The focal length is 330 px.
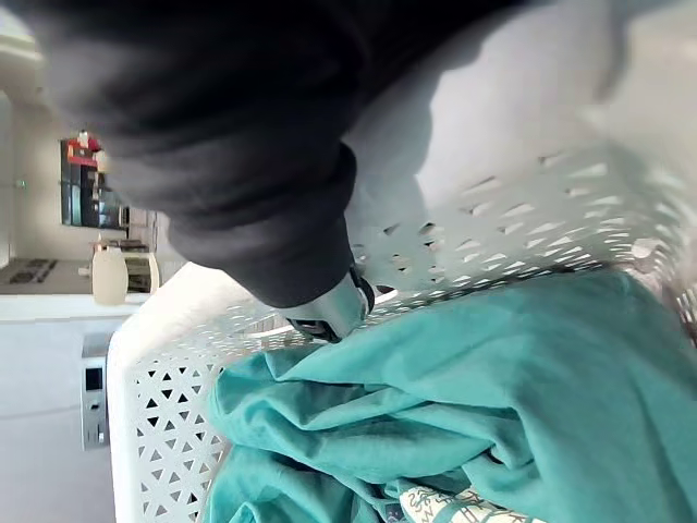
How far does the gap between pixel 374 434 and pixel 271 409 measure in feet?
0.18

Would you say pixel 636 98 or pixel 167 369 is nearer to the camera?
pixel 636 98

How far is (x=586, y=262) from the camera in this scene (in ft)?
0.36

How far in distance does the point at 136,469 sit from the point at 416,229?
216 mm

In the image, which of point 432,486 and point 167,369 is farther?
point 167,369

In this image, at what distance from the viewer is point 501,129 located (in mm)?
53

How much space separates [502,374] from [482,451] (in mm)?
35

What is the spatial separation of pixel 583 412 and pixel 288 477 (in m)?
0.14

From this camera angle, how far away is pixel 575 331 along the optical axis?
113 mm

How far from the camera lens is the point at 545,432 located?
107mm

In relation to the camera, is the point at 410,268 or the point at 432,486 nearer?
the point at 410,268

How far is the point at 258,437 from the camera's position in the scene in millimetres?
177

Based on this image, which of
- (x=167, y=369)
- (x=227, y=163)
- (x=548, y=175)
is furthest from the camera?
(x=167, y=369)

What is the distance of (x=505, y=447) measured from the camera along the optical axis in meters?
0.12

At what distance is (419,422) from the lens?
14.5cm

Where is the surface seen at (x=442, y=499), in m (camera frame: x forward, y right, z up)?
(0.131, 0.041, -0.090)

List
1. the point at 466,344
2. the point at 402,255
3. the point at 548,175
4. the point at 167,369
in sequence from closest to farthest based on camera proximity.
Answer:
the point at 548,175
the point at 402,255
the point at 466,344
the point at 167,369

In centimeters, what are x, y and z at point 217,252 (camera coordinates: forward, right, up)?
(5.4, -2.0, 0.4)

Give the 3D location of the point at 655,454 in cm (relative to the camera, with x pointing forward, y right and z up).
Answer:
(9.9, 9.8, -5.6)

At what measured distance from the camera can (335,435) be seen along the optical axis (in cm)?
16.0

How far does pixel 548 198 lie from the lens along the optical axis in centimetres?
7.3

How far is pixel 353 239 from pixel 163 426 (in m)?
0.20

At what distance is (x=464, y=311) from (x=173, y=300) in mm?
108
